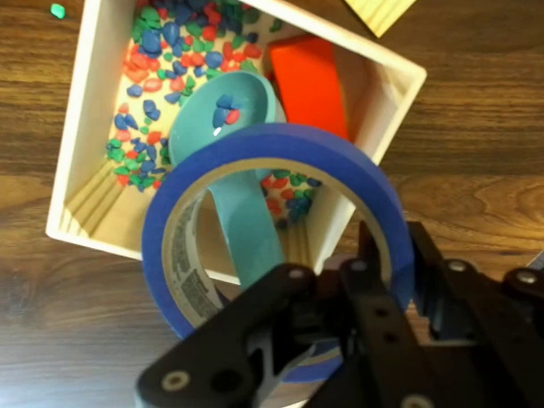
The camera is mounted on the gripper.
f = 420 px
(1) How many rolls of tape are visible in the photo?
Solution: There is one roll of tape.
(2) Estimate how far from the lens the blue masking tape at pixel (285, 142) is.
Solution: 12.6 centimeters
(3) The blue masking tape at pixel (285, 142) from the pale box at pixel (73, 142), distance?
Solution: 10.4 centimeters
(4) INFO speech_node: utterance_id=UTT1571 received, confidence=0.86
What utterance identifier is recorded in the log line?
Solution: UTT1571
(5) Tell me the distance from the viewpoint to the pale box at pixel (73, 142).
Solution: 18.3 centimeters
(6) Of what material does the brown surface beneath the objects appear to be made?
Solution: The brown surface appears to be made of wood.
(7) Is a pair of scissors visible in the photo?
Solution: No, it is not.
